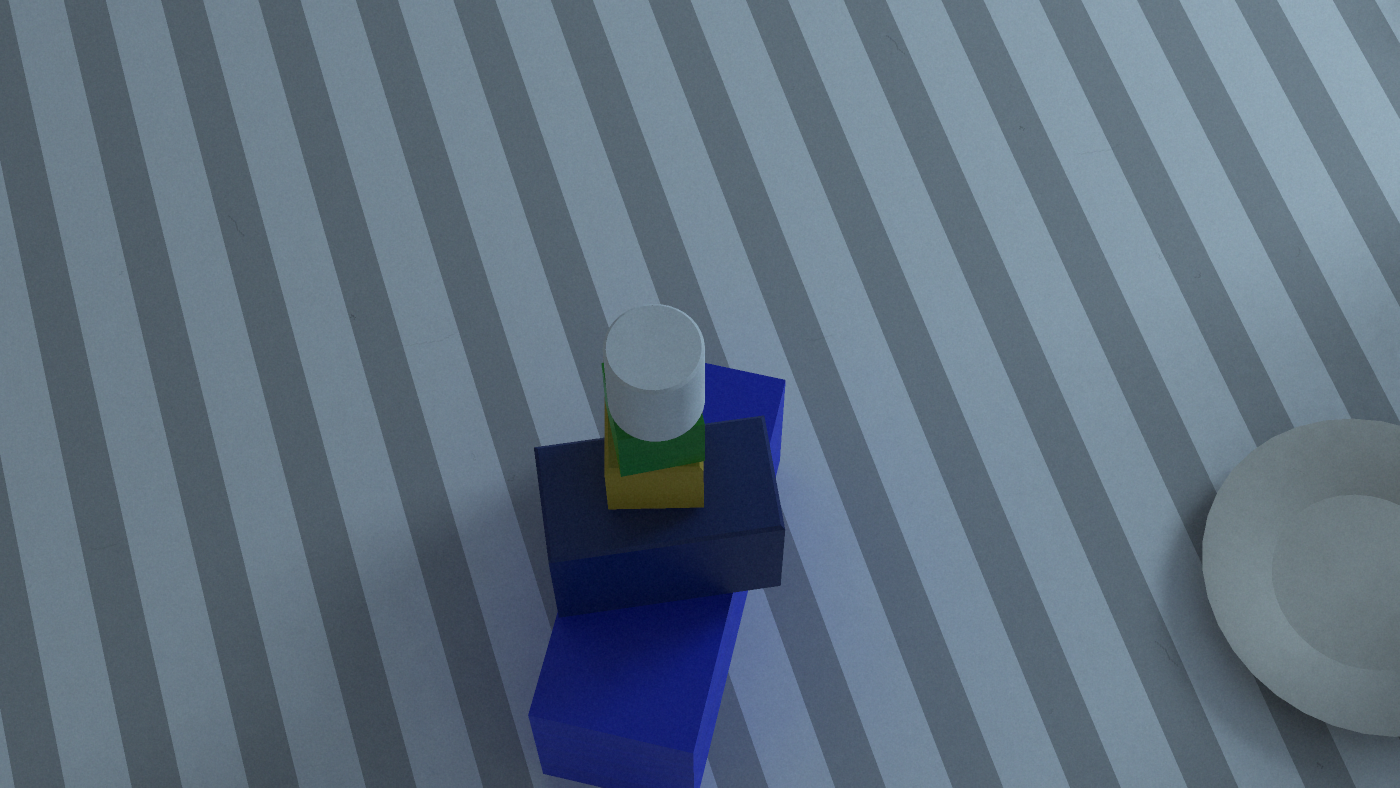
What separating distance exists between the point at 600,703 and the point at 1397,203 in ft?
1.489

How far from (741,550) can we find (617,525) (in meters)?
0.047

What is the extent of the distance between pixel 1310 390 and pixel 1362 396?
0.023 metres

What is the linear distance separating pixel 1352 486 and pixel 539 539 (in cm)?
35.0

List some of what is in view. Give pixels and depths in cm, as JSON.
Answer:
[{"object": "cylinder", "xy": [654, 372], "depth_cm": 67.0}]

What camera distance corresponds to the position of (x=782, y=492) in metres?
0.912

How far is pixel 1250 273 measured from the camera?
0.959 meters

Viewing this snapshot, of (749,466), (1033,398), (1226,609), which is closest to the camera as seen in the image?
(749,466)

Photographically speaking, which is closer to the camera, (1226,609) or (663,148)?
(1226,609)

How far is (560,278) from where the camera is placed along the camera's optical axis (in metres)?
0.959

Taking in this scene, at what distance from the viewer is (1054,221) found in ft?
3.187

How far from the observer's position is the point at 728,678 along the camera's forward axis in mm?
875

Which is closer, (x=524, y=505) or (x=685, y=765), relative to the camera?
(x=685, y=765)

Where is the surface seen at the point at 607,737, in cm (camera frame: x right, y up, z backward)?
(-3.5, -12.9, -78.8)

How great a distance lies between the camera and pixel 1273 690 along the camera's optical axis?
0.857 meters

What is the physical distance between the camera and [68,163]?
98.8cm

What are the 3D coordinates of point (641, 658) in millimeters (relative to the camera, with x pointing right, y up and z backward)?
(-22, -100, -796)

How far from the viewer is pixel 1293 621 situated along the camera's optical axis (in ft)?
2.888
